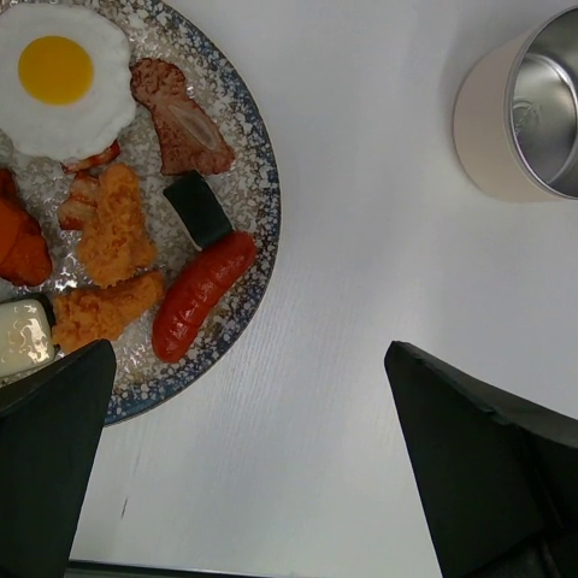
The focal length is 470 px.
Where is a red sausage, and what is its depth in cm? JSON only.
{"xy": [222, 264], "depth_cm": 28.2}
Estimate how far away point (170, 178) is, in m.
0.30
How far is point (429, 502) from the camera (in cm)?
11.7
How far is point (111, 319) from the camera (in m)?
0.27
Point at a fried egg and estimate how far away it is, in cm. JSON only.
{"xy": [53, 77], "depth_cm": 25.7}
